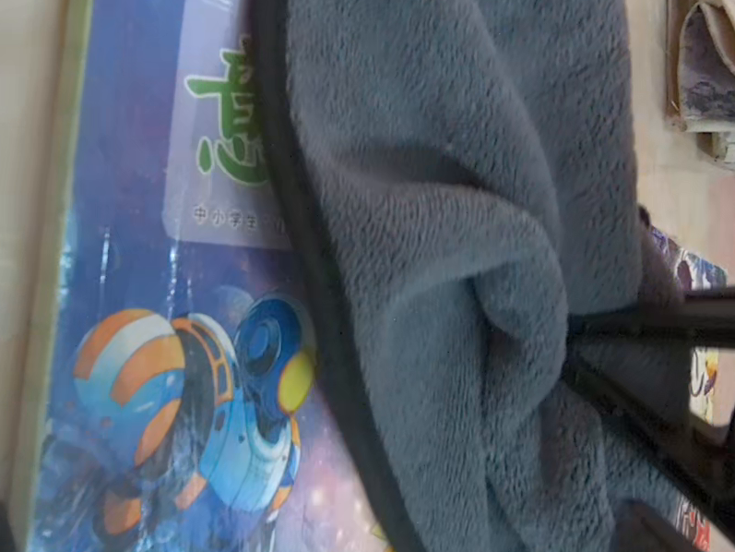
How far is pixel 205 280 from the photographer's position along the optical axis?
0.423 ft

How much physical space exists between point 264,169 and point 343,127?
2.2 centimetres

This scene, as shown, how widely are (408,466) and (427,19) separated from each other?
0.355 ft

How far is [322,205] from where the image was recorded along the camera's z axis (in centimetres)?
13.7

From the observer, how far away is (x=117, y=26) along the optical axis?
10.8cm

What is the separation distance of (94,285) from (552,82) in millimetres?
139

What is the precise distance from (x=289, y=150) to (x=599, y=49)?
105 millimetres

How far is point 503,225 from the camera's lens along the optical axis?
0.156m

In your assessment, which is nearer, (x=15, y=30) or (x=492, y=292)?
(x=15, y=30)

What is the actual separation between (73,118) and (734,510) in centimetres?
18.0

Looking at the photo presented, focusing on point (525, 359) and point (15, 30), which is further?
point (525, 359)

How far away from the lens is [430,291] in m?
0.167

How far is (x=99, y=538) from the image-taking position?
116 millimetres

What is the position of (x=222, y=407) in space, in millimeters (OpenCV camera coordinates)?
(-31, 25, 135)

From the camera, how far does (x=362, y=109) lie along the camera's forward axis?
149 millimetres

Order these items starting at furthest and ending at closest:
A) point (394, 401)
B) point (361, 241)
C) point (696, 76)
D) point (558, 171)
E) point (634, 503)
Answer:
1. point (696, 76)
2. point (558, 171)
3. point (394, 401)
4. point (361, 241)
5. point (634, 503)

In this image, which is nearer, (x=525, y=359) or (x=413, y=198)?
(x=413, y=198)

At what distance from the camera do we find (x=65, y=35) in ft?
0.360

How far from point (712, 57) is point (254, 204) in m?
0.384

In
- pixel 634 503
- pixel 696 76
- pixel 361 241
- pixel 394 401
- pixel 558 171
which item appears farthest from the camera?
pixel 696 76

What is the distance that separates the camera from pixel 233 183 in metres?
0.133

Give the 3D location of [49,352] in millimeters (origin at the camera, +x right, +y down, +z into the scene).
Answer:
(-56, 12, 106)

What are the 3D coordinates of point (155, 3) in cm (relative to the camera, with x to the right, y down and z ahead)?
(-4.2, -5.1, 11.4)
